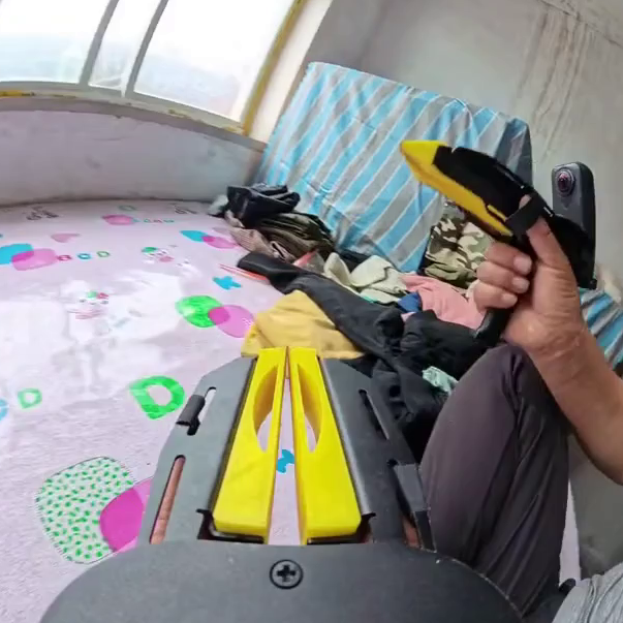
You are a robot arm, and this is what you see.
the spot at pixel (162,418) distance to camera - 42.0 cm
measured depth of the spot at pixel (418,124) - 116.8 cm
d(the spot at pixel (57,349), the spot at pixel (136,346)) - 16.7 cm
